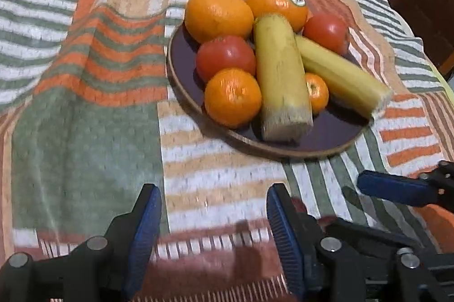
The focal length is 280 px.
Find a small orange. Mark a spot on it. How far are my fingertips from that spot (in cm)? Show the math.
Where the fingertips would meet: at (215, 192), depth ≈ 13.1 cm
Small orange: at (233, 97), depth ≈ 16.9 cm
Ahead = object depth − fingertip depth = 16.9 − 13.1 = 3.8 cm
Right of the fingertips ≈ 1.1 cm
Down from the fingertips ≈ -4.9 cm
Total distance = √(ahead² + right² + down²) = √(3.8² + 1.1² + (-4.9)²) = 6.3 cm
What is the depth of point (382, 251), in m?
0.10
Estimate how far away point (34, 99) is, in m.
0.17
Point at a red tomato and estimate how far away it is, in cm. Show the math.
Pixel: (218, 54)
Edges: (196, 61), (254, 53)
Apparent size = √((254 − 196)² + (61 − 53)²) = 59 px
True size ≈ 4.3 cm
Depth = focal length × true size ÷ apparent size = 280 × 4.3 ÷ 59 = 20.4 cm
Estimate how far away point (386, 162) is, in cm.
21.2
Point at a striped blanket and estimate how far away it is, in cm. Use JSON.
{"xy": [38, 111], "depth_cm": 16.1}
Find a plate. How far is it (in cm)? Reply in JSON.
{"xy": [339, 125], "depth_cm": 21.4}
